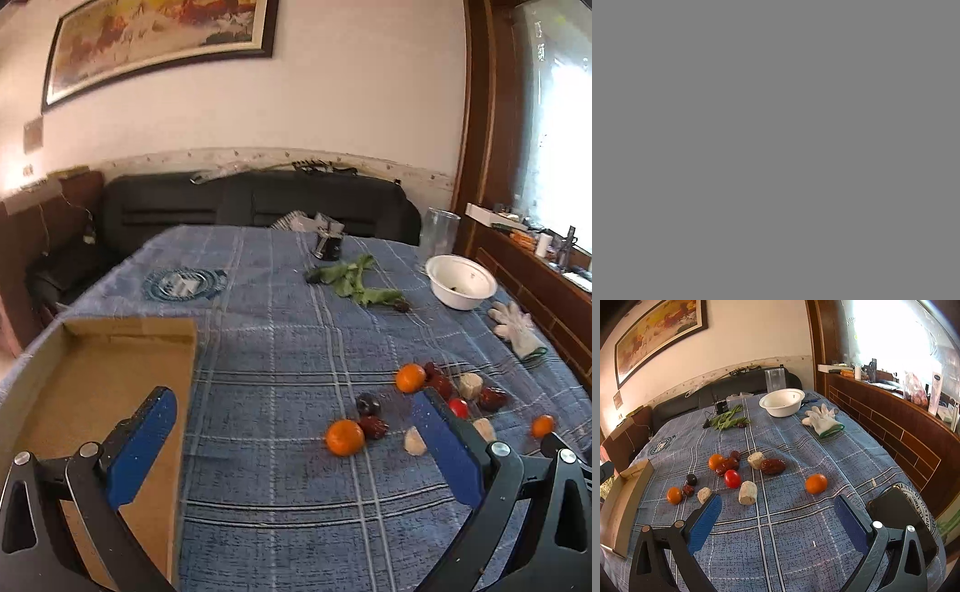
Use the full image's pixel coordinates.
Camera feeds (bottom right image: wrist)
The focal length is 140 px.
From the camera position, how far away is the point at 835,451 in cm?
27.1

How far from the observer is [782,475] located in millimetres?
237

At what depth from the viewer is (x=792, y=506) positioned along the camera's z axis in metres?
0.188

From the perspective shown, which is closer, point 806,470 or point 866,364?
point 806,470

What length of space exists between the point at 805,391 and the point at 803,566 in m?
0.675

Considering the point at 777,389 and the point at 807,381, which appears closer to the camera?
the point at 777,389

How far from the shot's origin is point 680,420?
0.595 m

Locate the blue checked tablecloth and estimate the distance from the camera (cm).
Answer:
(802,524), 16.2 cm

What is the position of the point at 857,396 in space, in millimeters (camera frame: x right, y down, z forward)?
(418, -308, 591)

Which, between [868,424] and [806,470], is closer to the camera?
[806,470]

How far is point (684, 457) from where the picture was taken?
1.020 ft

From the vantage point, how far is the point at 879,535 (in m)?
0.050

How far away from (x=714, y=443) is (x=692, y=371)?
5.073ft

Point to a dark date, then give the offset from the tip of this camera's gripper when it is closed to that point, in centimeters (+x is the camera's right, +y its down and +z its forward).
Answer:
(773, 466), offset (-0.8, -1.7, 10.6)

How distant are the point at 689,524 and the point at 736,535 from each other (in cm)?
11.7

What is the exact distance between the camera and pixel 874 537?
5.2 cm

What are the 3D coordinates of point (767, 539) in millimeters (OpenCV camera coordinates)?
(-12, 106, 150)

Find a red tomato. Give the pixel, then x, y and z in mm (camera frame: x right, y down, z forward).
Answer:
(732, 479), at (-74, 39, 215)

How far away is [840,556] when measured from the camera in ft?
0.382

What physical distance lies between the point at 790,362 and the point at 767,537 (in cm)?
164.4
